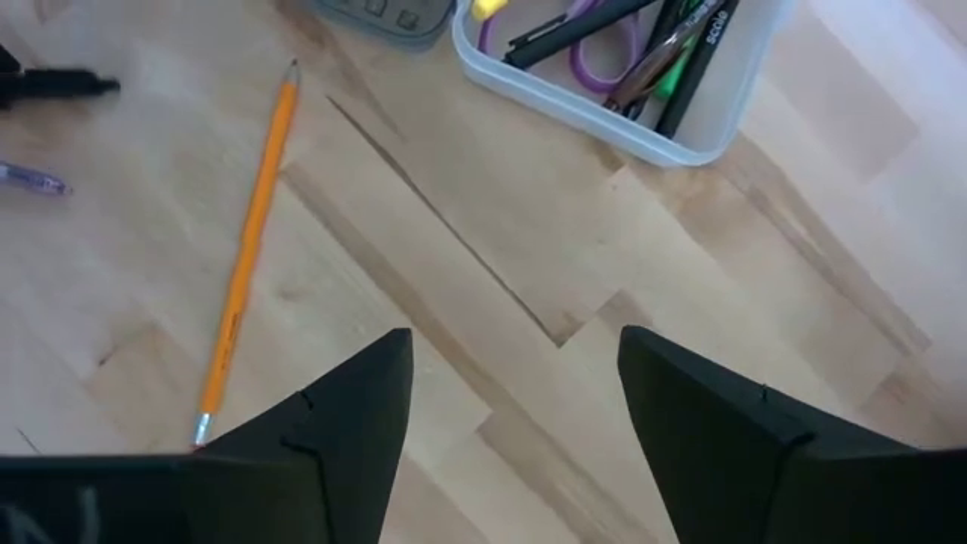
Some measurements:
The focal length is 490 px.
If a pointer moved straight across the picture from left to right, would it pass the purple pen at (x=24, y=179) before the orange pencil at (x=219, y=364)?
yes
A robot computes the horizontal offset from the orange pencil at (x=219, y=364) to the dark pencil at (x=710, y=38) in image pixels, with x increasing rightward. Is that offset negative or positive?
positive
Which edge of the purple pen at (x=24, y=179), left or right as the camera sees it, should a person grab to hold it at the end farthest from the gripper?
left
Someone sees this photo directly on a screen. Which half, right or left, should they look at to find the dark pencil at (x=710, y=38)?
right
